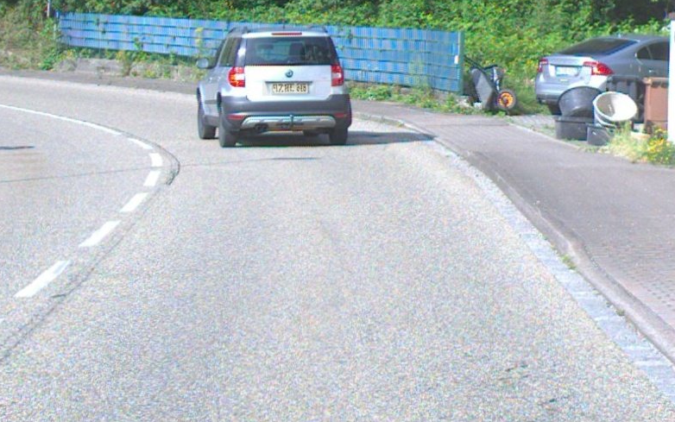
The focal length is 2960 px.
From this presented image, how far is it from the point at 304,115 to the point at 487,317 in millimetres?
22336

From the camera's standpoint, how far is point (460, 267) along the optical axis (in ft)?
68.7

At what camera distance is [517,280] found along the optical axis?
19754mm

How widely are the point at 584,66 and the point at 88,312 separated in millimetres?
31874

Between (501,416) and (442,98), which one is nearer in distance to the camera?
(501,416)

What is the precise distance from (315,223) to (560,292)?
6.38 m

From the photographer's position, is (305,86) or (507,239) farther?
(305,86)

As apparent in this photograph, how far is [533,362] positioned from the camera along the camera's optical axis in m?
14.9

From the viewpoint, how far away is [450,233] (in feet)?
79.3

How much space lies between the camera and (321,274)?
789 inches

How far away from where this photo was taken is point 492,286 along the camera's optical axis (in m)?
19.4

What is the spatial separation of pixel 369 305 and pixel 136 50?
5032 cm

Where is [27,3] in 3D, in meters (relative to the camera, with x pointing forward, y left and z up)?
(75.34, 7.91, 5.25)

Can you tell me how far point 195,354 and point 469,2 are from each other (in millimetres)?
46332

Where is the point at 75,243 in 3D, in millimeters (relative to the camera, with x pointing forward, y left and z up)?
(23142, 2045, -255)

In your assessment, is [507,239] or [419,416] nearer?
[419,416]

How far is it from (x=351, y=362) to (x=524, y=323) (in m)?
2.41

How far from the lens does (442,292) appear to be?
18925 mm

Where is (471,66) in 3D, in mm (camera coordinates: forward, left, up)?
(50293, -2288, 2444)

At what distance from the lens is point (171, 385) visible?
45.8ft

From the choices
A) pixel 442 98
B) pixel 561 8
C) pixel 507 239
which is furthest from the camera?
pixel 561 8

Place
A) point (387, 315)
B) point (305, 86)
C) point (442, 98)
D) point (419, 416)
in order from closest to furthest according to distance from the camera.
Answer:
point (419, 416) < point (387, 315) < point (305, 86) < point (442, 98)

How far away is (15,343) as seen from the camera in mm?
15622
